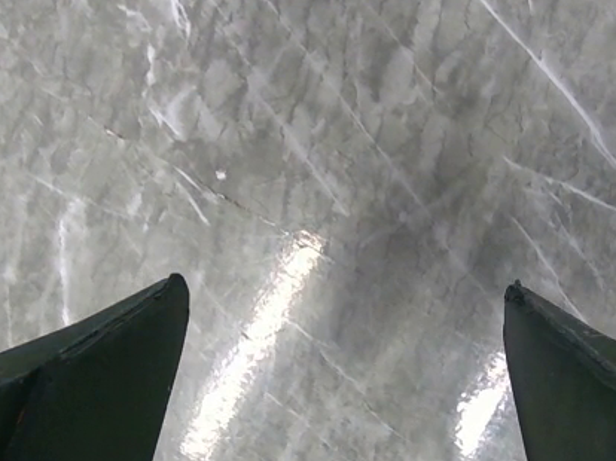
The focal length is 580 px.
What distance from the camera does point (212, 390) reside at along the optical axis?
0.270 meters

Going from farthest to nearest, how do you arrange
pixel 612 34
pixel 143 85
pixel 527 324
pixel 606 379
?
pixel 143 85
pixel 612 34
pixel 527 324
pixel 606 379

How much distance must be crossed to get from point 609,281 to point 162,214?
0.201 m

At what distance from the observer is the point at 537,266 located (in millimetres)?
244

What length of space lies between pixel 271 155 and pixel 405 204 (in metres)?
0.064

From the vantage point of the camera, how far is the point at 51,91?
285 millimetres

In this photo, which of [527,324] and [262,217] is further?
[262,217]

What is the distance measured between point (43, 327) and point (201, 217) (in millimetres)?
92

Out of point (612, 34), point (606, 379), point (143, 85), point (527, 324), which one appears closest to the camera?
point (606, 379)

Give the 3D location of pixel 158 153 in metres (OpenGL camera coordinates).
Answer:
(-0.068, 0.035, -0.275)

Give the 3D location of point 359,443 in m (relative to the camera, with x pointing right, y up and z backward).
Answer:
(0.023, -0.095, -0.258)

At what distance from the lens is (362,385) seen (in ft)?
0.846

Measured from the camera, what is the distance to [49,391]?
90mm

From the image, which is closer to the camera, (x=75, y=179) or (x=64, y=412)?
(x=64, y=412)

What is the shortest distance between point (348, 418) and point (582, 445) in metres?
0.178

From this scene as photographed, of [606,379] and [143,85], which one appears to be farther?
[143,85]

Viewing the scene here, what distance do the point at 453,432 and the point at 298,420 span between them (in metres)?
0.069

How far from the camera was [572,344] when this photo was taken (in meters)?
0.097

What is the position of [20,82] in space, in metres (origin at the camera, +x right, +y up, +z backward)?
(-0.135, 0.070, -0.288)

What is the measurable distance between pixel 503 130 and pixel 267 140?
10.5 centimetres

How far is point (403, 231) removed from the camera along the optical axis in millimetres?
254

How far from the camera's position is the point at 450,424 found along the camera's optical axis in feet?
0.823

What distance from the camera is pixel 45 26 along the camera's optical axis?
0.286 metres
